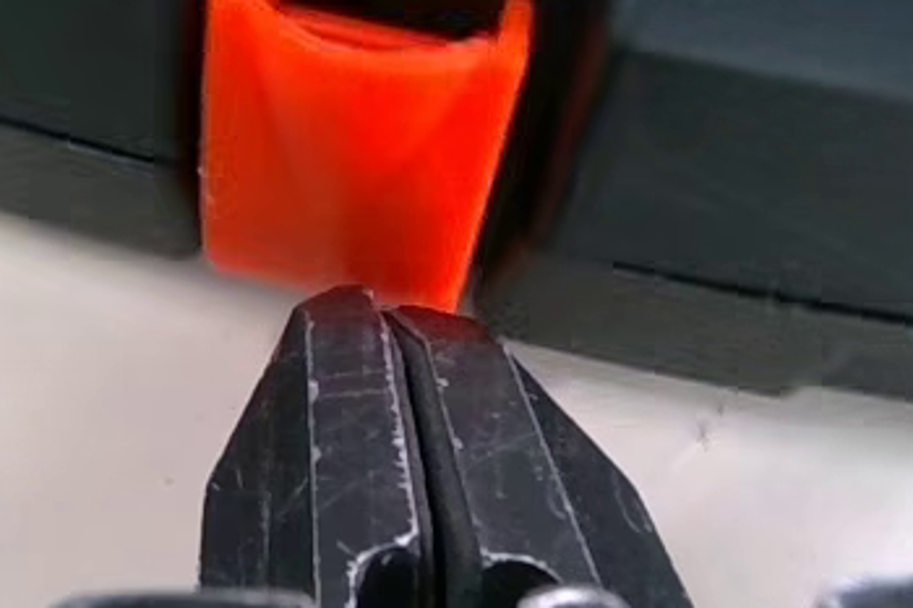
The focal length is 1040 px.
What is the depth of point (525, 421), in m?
0.075
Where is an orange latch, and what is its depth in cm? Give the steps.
Position in the image: (353, 131)
Opposite edges: (204, 99), (499, 157)
Apparent size = √((499 − 204)² + (157 − 99)²) = 301 px
Real size ≈ 2.7 cm
Depth = focal length × real size / apparent size = 1040 × 2.7 / 301 = 9.3 cm
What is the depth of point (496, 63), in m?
0.085
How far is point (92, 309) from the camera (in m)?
0.130
